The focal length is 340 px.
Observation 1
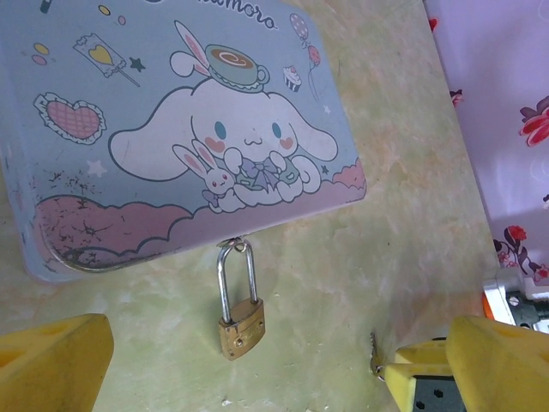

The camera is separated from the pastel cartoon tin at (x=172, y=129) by 13 cm.
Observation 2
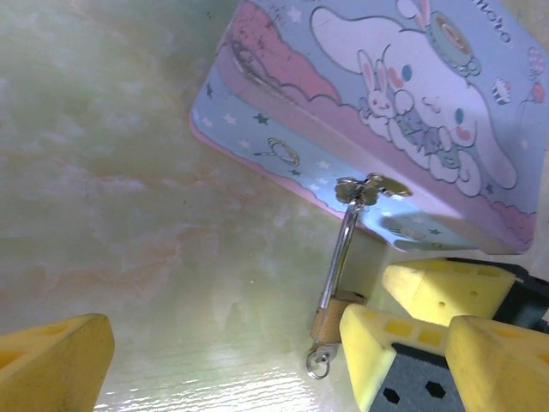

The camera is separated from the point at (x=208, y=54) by 18 cm.
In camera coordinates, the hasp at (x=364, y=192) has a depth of 15 cm.
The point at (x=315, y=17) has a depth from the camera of 13 cm.
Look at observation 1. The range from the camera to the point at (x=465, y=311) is 43 cm.
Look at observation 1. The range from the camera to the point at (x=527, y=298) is 22 cm.
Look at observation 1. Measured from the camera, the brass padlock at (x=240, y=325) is 19 cm away.
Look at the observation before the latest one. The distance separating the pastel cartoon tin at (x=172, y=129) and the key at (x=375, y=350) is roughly 26 cm.
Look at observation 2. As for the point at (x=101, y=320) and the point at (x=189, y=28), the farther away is the point at (x=189, y=28).
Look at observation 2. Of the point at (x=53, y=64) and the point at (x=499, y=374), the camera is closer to the point at (x=499, y=374).
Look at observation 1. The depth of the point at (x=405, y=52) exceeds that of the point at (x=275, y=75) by 36 cm.
